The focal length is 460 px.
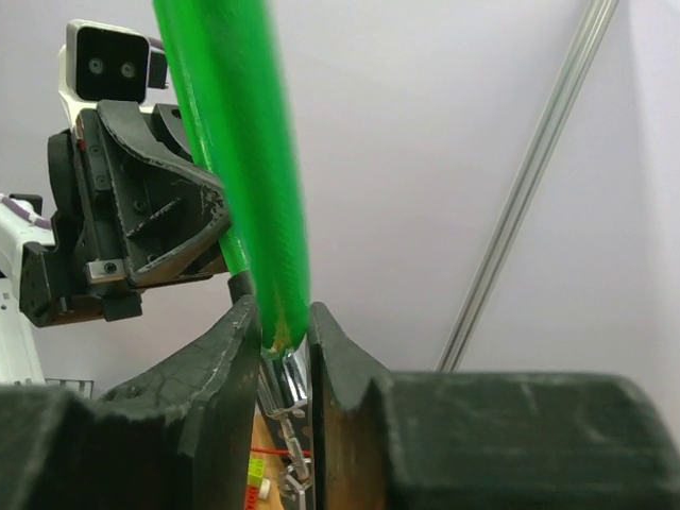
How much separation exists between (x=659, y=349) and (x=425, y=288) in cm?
38.9

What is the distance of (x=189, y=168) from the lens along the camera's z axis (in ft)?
0.64

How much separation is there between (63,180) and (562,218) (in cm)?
82.0

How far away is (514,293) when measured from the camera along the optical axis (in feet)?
3.05

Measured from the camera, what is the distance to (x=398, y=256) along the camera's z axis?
0.90 metres

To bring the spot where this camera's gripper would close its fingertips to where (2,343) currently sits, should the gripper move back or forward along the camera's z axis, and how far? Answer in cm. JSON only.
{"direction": "forward", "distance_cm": 29.9}

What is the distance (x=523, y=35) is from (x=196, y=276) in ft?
2.67

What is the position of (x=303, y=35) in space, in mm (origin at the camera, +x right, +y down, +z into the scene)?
(-56, -330, 679)

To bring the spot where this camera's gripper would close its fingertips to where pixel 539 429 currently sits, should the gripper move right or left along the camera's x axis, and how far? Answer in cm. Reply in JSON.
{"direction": "right", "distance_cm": 3.3}

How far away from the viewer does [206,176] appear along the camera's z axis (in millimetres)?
186

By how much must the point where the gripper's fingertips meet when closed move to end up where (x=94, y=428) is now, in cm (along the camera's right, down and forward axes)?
(-0.2, -0.2, -11.2)

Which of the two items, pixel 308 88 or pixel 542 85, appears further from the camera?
pixel 542 85

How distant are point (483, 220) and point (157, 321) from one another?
65.4 cm

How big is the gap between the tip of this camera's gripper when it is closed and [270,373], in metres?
0.04

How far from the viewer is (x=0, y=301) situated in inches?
18.29

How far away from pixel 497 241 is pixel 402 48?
1.427 feet

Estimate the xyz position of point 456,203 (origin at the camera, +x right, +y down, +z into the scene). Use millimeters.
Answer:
(222, -100, 903)

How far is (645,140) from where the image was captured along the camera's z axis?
758mm

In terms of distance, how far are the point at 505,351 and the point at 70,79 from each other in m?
0.88

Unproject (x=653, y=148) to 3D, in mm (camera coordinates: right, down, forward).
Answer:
(484, -166, 744)

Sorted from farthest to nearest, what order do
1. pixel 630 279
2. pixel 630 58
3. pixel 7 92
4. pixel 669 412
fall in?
pixel 630 58
pixel 630 279
pixel 669 412
pixel 7 92

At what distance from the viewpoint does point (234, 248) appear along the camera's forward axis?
19.1cm

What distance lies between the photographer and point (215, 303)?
78.4 centimetres

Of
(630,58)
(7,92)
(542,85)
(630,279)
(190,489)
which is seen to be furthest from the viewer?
(542,85)

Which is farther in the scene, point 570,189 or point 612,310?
point 570,189

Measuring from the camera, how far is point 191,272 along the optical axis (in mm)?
225
